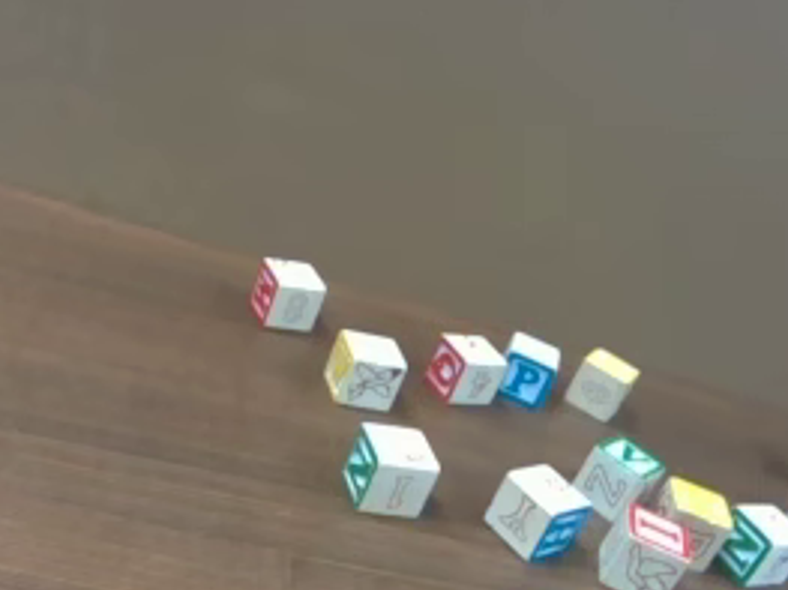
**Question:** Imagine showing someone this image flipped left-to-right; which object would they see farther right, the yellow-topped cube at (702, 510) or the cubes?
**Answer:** the cubes

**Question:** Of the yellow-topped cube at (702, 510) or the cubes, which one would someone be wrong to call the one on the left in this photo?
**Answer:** the yellow-topped cube

